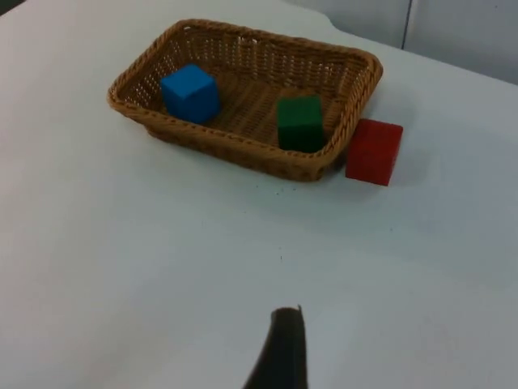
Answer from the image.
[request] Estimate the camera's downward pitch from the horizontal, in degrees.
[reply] 50
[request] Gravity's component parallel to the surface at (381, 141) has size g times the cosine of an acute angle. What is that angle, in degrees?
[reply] 89
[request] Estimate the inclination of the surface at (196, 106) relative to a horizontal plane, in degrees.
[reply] 90
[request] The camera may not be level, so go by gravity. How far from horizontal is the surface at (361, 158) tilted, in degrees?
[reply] 90
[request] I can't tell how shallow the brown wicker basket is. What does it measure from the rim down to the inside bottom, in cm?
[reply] 6
